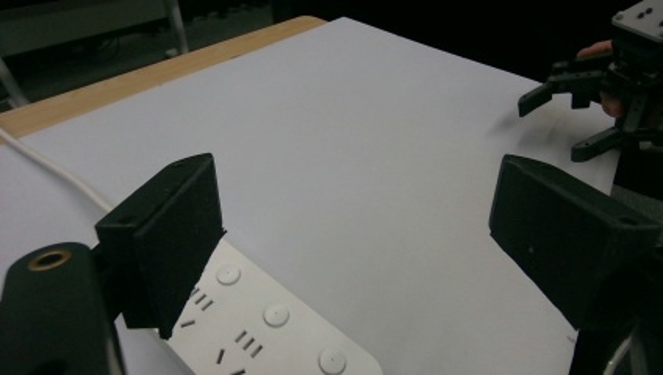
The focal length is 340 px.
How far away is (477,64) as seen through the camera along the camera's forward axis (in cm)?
56.3

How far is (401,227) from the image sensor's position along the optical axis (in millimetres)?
302

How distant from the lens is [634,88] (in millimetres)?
330

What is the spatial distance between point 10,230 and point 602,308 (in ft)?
1.197

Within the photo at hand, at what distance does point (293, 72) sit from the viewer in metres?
0.497

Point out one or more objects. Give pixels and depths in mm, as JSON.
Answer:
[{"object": "strip", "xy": [266, 328], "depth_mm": 197}]

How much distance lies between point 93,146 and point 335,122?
260mm

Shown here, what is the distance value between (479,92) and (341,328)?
40.9 centimetres

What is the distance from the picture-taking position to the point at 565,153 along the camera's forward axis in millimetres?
398

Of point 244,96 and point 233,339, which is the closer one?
point 233,339

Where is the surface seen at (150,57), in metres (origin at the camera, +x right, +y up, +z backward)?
(-1.002, 0.725, -1.867)

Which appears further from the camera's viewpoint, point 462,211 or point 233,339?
point 462,211

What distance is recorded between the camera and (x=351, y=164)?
14.10 inches

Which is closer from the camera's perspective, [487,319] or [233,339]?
[233,339]

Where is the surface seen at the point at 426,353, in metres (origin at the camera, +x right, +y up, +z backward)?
(0.063, -0.111, -0.226)

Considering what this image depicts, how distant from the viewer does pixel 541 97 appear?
0.384 metres

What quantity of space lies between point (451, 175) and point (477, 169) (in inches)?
1.37

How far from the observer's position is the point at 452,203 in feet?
1.077
